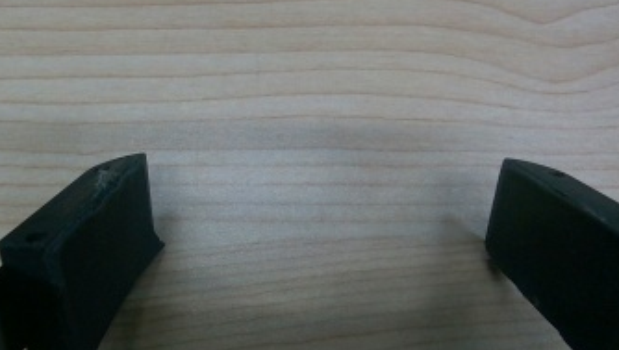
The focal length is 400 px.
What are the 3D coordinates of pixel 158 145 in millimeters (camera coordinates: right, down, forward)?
(-42, -8, 110)

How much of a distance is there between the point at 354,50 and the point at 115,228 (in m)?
0.090

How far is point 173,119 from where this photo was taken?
0.373ft

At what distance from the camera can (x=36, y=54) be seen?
120 mm

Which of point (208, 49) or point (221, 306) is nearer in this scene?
point (221, 306)

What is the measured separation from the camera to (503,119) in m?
0.120

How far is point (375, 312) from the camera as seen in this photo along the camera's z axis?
9.5cm

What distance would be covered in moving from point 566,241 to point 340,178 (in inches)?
2.10

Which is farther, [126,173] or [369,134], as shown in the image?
[369,134]

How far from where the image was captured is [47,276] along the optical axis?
0.057 meters

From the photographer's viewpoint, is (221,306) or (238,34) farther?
(238,34)

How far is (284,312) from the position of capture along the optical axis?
0.308 ft

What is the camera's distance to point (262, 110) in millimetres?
117

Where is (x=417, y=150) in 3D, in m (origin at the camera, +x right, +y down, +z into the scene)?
(0.030, -0.007, 0.114)

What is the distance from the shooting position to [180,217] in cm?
10.2

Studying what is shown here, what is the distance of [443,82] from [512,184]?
5.3 centimetres

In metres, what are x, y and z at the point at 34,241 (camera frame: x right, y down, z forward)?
(-0.042, 0.010, 0.059)

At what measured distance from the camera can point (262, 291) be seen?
95 mm

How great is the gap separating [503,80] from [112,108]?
118mm

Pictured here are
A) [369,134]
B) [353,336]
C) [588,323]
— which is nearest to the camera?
[588,323]

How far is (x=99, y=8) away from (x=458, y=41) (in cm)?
12.0

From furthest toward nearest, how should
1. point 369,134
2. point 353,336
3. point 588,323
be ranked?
point 369,134 > point 353,336 > point 588,323

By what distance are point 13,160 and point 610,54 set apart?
18.3 centimetres
